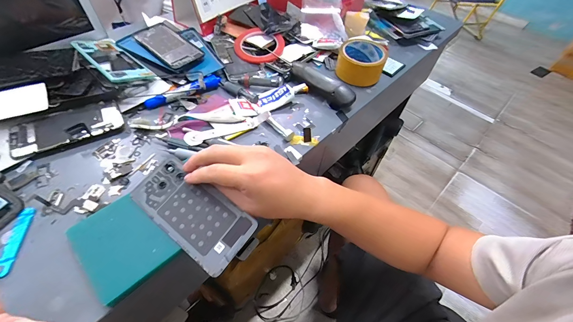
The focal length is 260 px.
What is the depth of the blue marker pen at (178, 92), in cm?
46.4
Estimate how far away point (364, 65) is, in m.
0.511
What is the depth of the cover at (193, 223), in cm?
31.7
